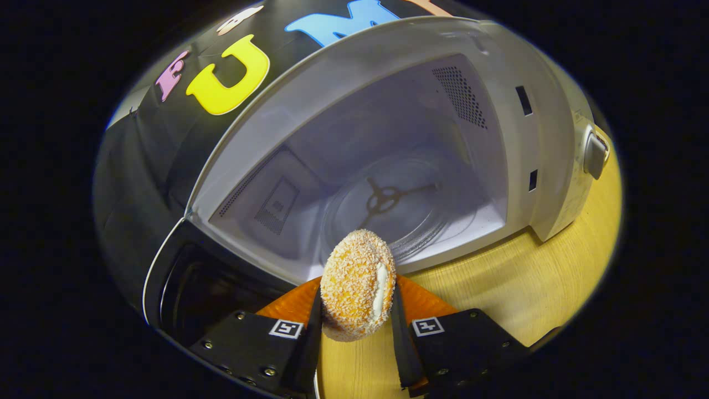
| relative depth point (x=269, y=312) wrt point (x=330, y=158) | -310 mm |
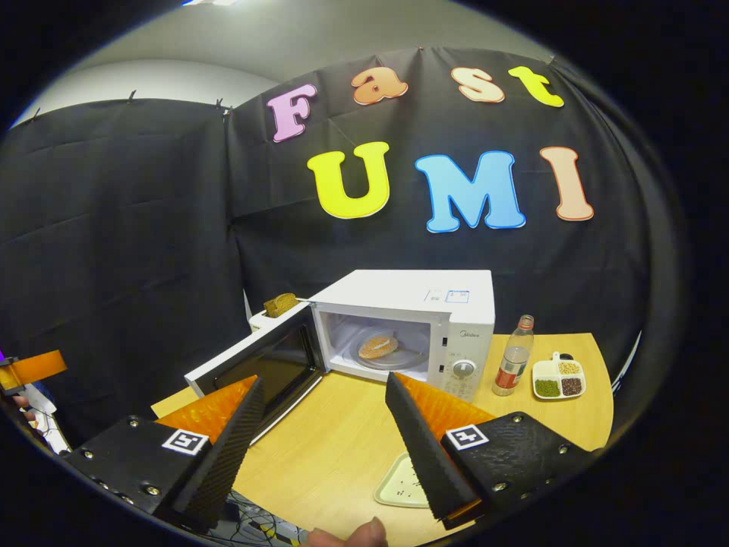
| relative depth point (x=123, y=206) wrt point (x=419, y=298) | 139 mm |
